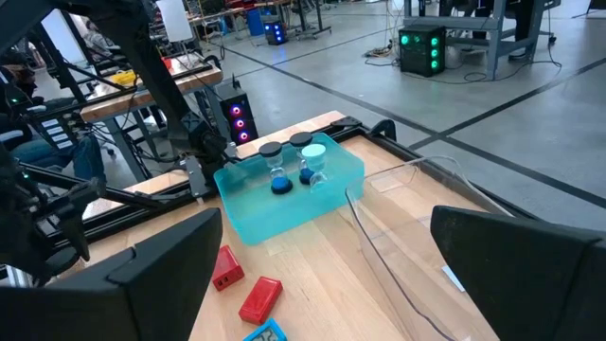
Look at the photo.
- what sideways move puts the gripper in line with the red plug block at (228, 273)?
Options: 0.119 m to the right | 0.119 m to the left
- 0.119 m to the left
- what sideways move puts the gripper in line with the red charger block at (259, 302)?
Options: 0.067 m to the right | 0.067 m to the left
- 0.067 m to the left
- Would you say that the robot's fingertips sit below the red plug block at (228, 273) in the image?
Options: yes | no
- no
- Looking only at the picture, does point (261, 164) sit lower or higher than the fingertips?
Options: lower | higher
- higher
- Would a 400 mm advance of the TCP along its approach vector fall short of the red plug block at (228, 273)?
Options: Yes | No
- No
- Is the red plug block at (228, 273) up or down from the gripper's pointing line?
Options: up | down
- down
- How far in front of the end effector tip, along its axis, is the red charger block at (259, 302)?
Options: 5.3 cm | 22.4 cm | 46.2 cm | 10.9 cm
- 22.4 cm
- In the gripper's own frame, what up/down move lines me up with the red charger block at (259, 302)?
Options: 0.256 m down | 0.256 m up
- 0.256 m down
